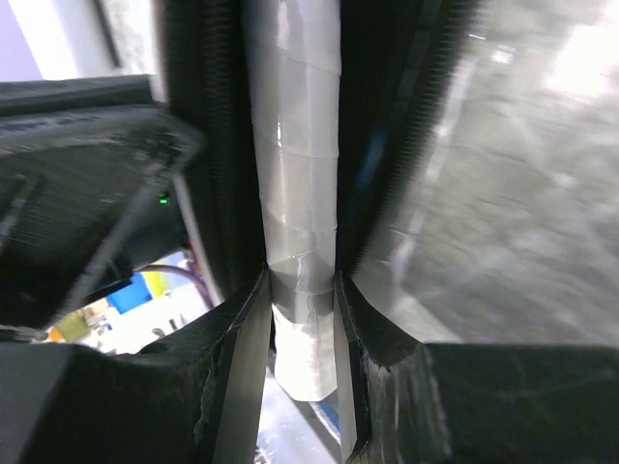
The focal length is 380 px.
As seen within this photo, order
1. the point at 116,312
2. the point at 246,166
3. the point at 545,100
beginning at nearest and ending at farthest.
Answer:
1. the point at 545,100
2. the point at 246,166
3. the point at 116,312

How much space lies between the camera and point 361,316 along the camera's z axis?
0.312 ft

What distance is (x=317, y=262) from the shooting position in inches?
4.96

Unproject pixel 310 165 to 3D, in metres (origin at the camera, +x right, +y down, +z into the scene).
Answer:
(-0.002, -0.018, 0.107)

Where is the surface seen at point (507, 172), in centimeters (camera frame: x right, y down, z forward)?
(4.8, -1.5, 9.6)

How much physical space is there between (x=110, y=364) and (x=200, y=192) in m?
0.07

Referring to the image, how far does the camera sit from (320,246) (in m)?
0.12

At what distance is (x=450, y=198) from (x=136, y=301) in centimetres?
88.8

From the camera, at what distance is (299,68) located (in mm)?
93

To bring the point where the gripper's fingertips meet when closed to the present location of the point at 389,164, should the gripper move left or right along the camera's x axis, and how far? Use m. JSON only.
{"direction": "right", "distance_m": 0.030}

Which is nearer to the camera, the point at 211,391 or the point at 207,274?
the point at 211,391

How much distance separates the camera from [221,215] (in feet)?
0.37

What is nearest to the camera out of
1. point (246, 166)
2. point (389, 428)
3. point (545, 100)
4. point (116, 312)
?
point (389, 428)

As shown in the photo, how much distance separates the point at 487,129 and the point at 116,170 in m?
0.09

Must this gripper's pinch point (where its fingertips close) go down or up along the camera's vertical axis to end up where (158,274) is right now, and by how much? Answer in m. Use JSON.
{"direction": "down", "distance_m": 0.077}

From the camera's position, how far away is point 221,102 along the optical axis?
3.46 inches

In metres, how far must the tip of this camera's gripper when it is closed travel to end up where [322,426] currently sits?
0.20

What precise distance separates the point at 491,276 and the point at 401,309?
0.05 m

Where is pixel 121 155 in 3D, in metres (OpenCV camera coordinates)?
(-0.044, -0.017, 0.085)

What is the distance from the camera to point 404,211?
13.2 centimetres

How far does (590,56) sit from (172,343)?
100 millimetres

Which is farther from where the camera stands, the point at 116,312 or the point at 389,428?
the point at 116,312

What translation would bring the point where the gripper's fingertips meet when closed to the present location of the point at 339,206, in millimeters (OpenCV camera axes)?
(15, -29, 14)

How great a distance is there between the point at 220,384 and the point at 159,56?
6.4 centimetres

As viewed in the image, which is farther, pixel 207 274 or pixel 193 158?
pixel 207 274

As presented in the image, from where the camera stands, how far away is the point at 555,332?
0.10 m

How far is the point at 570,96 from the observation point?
0.08m
